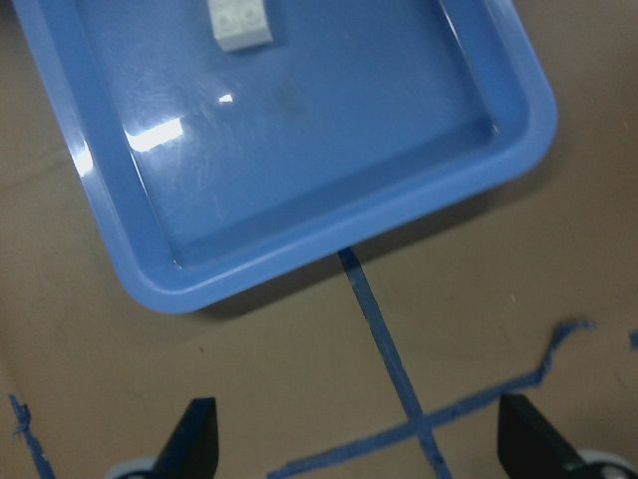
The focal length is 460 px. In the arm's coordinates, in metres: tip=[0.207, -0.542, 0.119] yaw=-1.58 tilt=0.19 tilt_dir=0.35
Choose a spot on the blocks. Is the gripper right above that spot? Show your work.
Blocks: pixel (239, 19)
Going straight down, the gripper lands at: (356, 351)
Error right in the image ≈ -0.066 m
Error up in the image ≈ 0.200 m
Image right, in the arm's axes = (cos(yaw), sin(yaw)) = (cos(-1.58), sin(-1.58)) = (-0.009, -1.000)
Image up, in the arm's axes = (-sin(yaw), cos(yaw)) = (1.000, -0.009)
Move = error right × image right + error up × image up = -0.066 × (-0.009, -1.000) + 0.200 × (1.000, -0.009) = (0.201, 0.064) m
New position = tip + move = (0.207, -0.542) + (0.201, 0.064) = (0.408, -0.478) m
Distance to move = √(0.201² + 0.064²) = 0.211 m
Lined up (within 0.02 m)? 0.211 ≥ 0.02, so no
